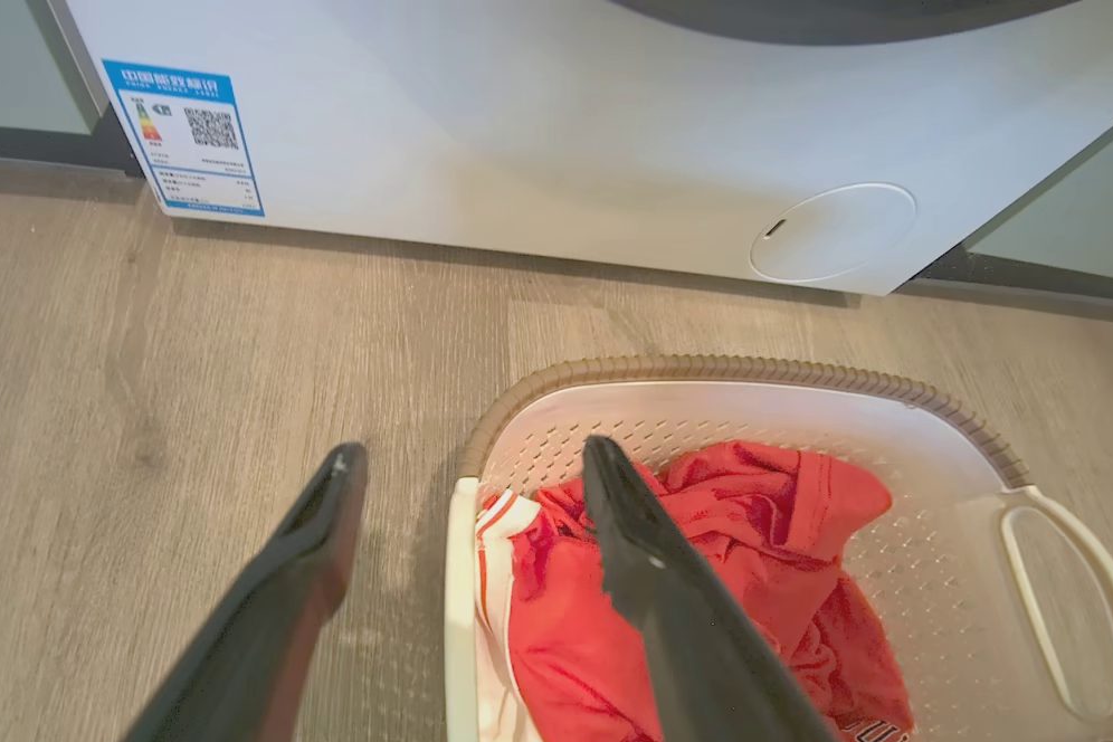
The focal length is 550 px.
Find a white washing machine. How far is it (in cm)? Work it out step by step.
Position in the image: (778, 141)
Endpoints: (132, 146), (1083, 146)
Apparent size = 1083 - 132 = 951 px
Real size: about 59.9 cm
Depth = focal length * real size / apparent size = 550 * 59.9 / 951 = 34.6 cm
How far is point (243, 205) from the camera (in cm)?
37.6
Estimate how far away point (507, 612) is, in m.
0.27
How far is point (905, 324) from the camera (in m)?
0.52
